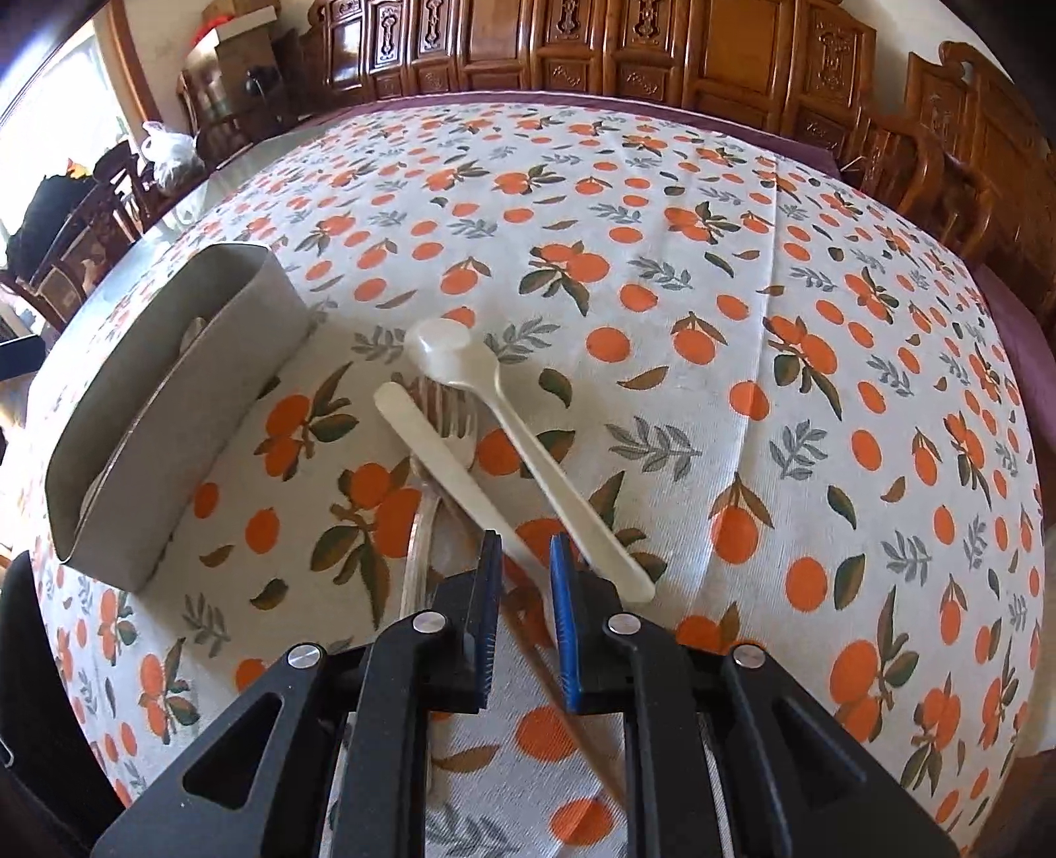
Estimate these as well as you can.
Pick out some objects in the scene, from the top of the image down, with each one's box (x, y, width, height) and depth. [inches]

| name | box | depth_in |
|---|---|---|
| white plastic spoon | [405, 319, 250, 285] | 6.1 |
| clear plastic fork | [399, 378, 79, 240] | 6.6 |
| white plastic knife | [374, 382, 180, 253] | 6.3 |
| brown wooden chopstick | [424, 475, 202, 339] | 4.0 |

